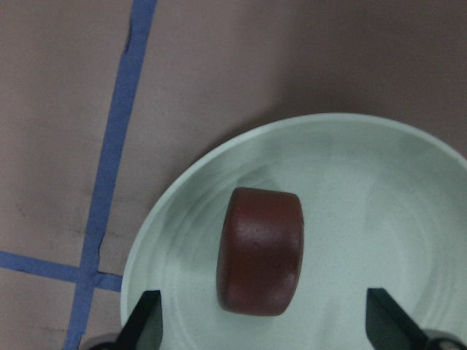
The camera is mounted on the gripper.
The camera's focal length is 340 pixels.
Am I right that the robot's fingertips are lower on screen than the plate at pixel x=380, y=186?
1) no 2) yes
2
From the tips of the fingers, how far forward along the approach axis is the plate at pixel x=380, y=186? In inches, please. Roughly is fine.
1 in
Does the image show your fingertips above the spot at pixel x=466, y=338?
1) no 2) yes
2
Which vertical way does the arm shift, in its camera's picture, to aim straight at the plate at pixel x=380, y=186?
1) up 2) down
1
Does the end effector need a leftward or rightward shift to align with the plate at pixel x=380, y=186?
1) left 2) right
2
